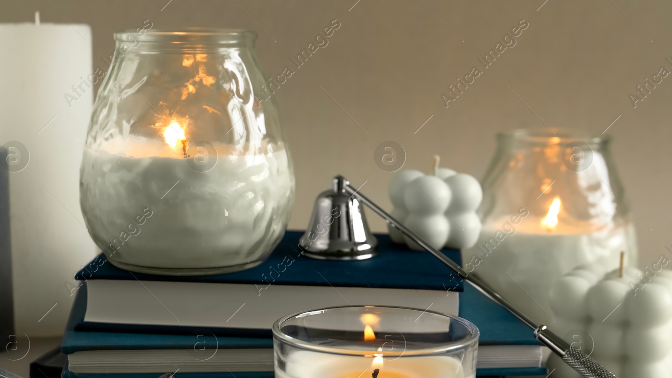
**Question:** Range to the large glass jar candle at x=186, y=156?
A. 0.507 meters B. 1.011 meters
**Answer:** A

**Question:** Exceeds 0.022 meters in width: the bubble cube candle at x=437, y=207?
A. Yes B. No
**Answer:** A

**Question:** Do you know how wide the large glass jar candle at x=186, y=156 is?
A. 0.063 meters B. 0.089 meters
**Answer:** B

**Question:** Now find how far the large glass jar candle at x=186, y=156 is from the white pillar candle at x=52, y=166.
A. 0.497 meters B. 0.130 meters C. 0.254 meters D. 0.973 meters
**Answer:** B

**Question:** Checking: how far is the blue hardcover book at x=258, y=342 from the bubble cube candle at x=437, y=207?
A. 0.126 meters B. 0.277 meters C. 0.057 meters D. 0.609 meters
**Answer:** A

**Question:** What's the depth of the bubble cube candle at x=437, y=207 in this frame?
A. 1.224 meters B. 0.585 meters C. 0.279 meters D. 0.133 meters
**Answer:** B

